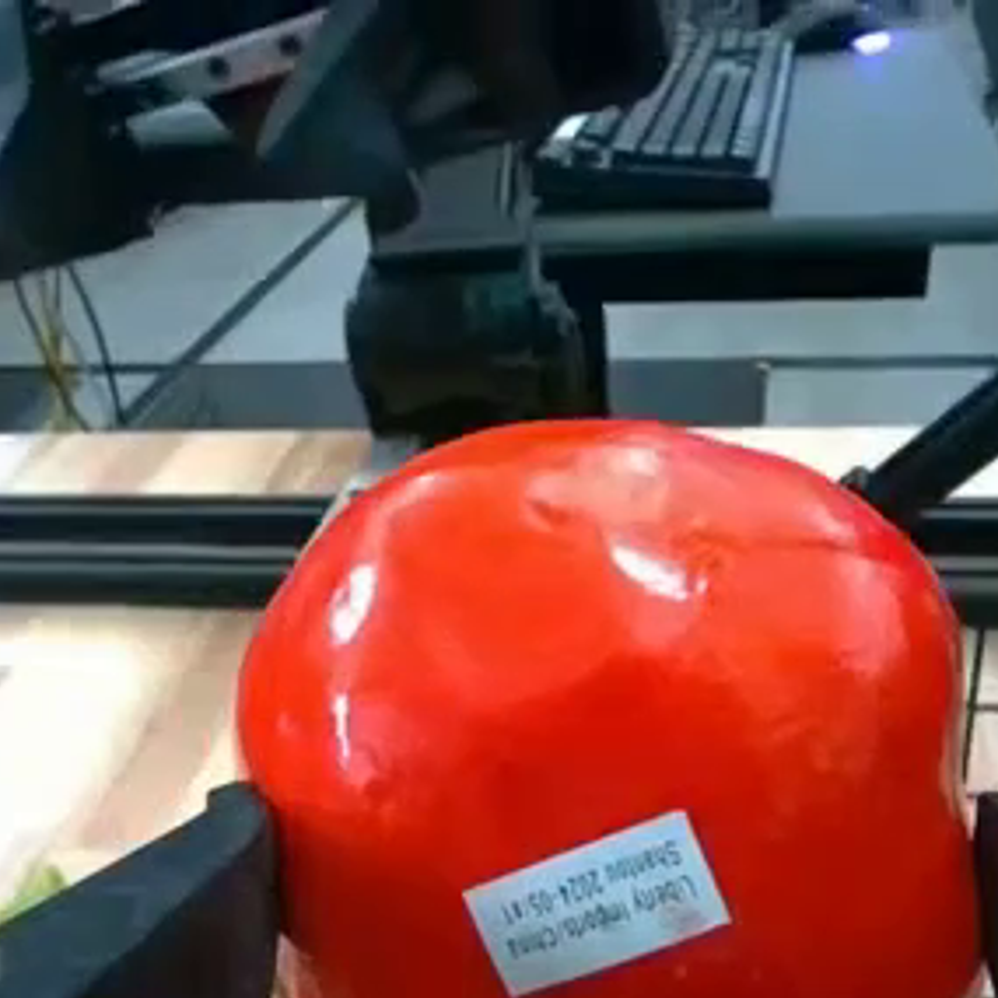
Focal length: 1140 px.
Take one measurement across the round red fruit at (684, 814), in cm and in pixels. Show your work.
True size ~ 6.0 cm
Opposite edges: (281, 842), (959, 795)
Size in the image = sqrt((959 - 281)**2 + (842 - 795)**2) = 680 px
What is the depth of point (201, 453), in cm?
65.9
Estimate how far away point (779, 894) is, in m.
0.090
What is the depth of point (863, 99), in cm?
94.9
